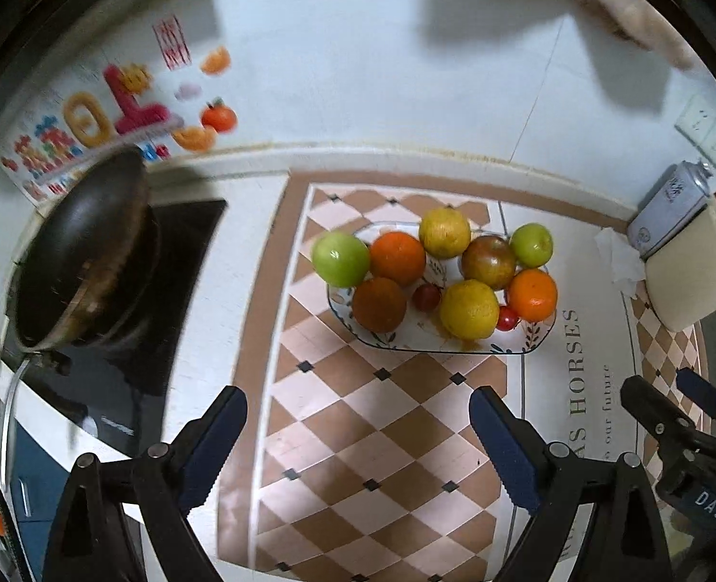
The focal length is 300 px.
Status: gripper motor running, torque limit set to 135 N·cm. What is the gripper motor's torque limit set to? 135 N·cm
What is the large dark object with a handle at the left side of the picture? A frying pan or wok
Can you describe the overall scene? This is a kitchen counter seen from above, with black gripper parts along the bottom edge. Assorted round fruits sit together on a checkered surface in the middle, with cooking equipment to the left. Colorful stickers decorate the pale wall behind.
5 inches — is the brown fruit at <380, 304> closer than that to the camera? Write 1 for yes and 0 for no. 0
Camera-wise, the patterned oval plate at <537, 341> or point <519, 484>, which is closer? Closer: point <519, 484>
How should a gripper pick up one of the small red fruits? Gently, with a light grip to avoid crushing it
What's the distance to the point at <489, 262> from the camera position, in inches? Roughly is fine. The point at <489, 262> sits about 11 inches away.
